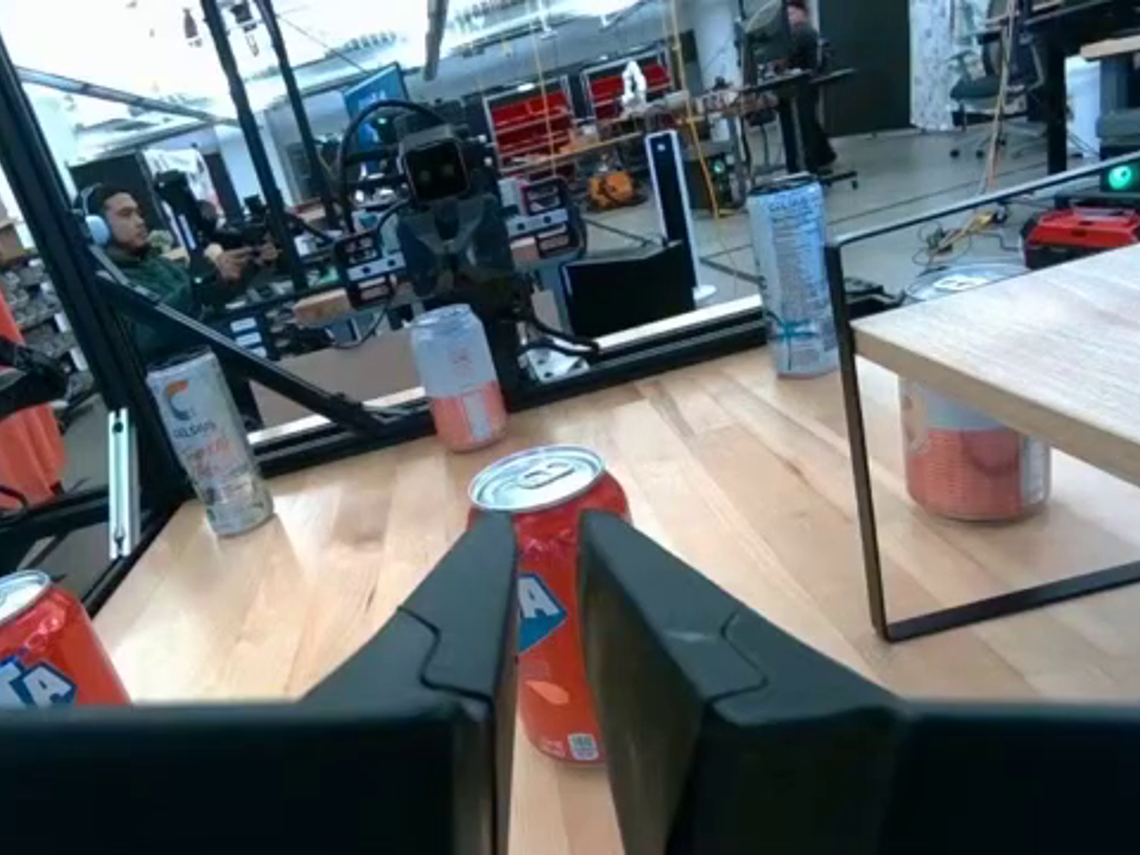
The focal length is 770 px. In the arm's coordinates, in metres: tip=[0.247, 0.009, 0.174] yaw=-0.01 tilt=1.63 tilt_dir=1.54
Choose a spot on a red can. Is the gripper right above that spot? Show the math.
Red can: pixel (10, 649)
Spot straight below the gripper: below the image
Gap right in the image ≈ -0.224 m
Gap up in the image ≈ 0.170 m
Image right, in the arm's axes = (cos(yaw), sin(yaw)) = (cos(-0.01), sin(-0.01)) = (1.000, -0.010)
Image up, in the arm's axes = (-sin(yaw), cos(yaw)) = (0.010, 1.000)
Move = gap right * image right + gap up * image up = -0.224 * (1.000, -0.010) + 0.170 * (0.010, 1.000) = (-0.222, 0.172) m
Goal = tip + move = (0.247, 0.009) + (-0.222, 0.172) = (0.025, 0.181) m
Distance to move = sqrt((-0.222)^2 + 0.172^2) = 0.281 m
Lined up (within 0.02 m)? 0.281 >= 0.02, so no
